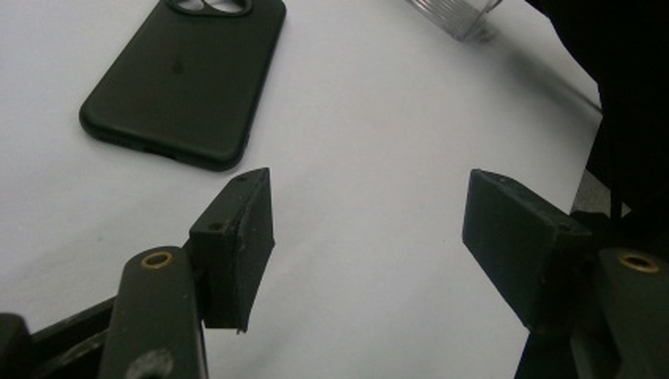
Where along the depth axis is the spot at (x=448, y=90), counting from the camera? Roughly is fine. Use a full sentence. The spot at (x=448, y=90) appears at a camera distance of 12 in.
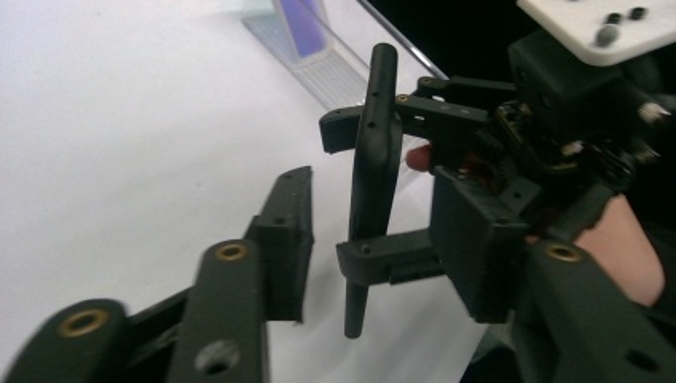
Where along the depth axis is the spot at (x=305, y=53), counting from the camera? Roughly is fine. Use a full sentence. The spot at (x=305, y=53) appears at a camera distance of 16 in.
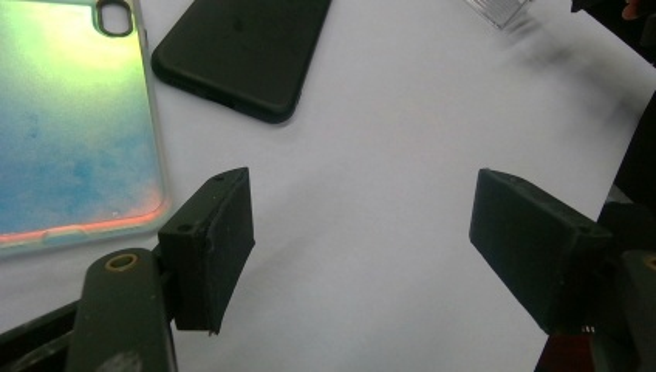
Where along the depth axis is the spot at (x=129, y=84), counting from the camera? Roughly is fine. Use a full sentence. The spot at (x=129, y=84) appears at a camera distance of 7 in.
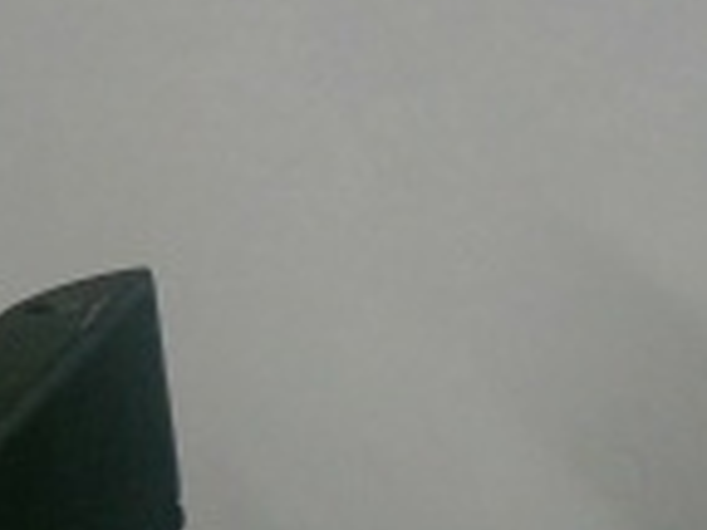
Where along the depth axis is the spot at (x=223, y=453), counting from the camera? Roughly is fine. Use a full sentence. The spot at (x=223, y=453) appears at a camera distance of 7 in.
